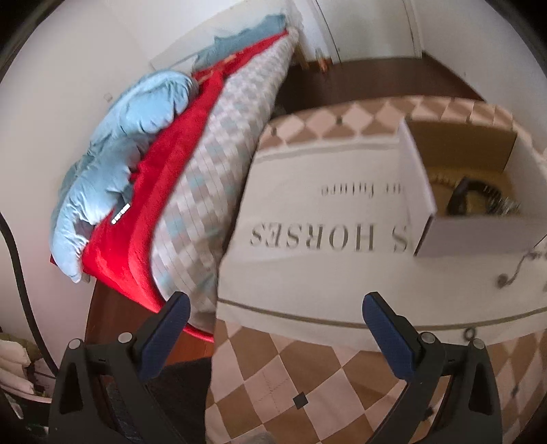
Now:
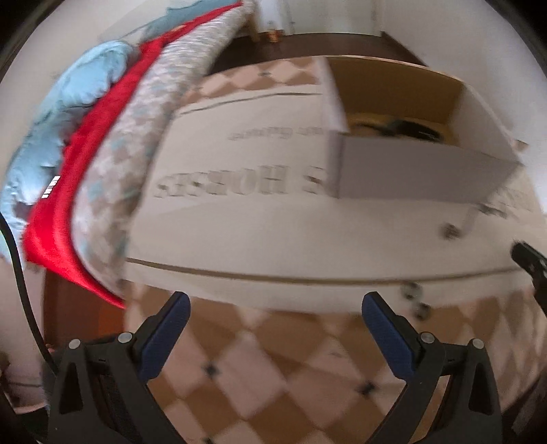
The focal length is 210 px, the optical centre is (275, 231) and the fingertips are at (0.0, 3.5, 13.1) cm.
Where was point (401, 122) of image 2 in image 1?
[469, 182]
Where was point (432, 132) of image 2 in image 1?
[494, 190]
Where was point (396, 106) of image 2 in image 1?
[462, 160]
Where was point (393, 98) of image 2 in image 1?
[460, 153]
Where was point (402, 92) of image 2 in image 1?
[468, 147]
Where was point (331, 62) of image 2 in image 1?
[411, 125]
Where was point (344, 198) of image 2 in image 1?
[425, 258]
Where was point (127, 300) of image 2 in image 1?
[216, 337]
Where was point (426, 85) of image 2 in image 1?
[488, 139]
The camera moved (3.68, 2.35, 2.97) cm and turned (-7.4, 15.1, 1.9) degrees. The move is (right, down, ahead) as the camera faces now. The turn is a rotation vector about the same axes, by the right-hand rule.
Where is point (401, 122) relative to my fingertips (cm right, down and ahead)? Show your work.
Match in image 1: (469, 182)
Lens distortion: too large to triangulate
Estimated depth ≈ 14.8 cm
Right of the camera ≈ 11.6 cm
Down from the camera ≈ -10.0 cm
From the fingertips = (right, down, depth) - fingertips = (11.6, -10.0, 14.8) - (0.0, 3.5, 13.1) = (11.6, -13.5, 1.7) cm
If I closed now, would that point be between the fingertips? no
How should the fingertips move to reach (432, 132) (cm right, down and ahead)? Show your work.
Match in image 1: (494, 190)
Lens distortion: too large to triangulate
Estimated depth ≈ 14.7 cm
Right of the camera ≈ 15.6 cm
Down from the camera ≈ -9.9 cm
From the fingertips = (right, down, depth) - fingertips = (15.6, -9.9, 14.7) - (0.0, 3.5, 13.1) = (15.6, -13.4, 1.6) cm
If I closed now, would that point be between the fingertips? no
